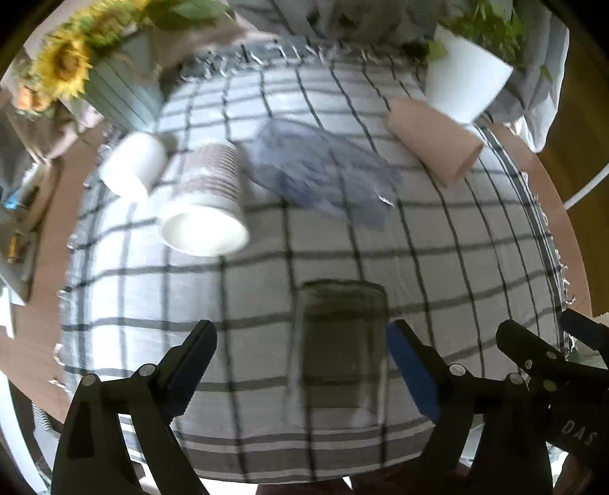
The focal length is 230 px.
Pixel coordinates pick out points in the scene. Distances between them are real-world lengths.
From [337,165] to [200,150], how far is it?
12.1cm

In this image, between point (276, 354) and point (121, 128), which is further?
point (121, 128)

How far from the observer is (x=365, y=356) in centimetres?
17.7

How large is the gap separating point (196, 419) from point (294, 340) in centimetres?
11.8

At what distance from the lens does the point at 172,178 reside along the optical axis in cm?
23.9

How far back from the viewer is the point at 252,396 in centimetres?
16.6

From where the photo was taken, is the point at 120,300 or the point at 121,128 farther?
the point at 121,128

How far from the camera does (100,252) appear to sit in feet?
0.68

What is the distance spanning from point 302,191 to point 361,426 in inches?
7.89

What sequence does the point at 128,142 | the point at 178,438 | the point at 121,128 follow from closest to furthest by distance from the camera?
the point at 178,438
the point at 128,142
the point at 121,128

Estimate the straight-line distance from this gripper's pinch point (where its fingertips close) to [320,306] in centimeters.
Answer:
6.3

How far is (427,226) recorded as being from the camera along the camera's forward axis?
21.7 cm

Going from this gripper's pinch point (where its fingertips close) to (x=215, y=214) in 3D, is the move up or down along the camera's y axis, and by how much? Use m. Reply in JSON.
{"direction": "up", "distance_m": 0.066}

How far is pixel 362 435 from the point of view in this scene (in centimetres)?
15.2

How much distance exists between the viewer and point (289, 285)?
0.20 metres

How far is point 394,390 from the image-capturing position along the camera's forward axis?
0.17 m

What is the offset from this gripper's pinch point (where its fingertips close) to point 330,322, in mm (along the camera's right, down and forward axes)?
(24, 18, 57)

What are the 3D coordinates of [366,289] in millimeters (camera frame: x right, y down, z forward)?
(56, 27, 196)

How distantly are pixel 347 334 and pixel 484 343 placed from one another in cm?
15.2

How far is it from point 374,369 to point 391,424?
57mm

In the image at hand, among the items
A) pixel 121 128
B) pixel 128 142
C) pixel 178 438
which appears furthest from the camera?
pixel 121 128

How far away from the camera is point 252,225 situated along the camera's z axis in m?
0.22

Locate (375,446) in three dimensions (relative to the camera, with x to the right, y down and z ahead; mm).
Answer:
(64, 163, 147)

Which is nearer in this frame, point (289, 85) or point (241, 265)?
point (241, 265)

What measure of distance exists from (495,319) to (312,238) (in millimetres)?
216

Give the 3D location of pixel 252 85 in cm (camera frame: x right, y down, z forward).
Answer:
(-8.1, -28.7, 30.5)

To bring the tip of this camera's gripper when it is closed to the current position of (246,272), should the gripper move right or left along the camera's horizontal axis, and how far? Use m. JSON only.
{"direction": "left", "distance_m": 0.048}
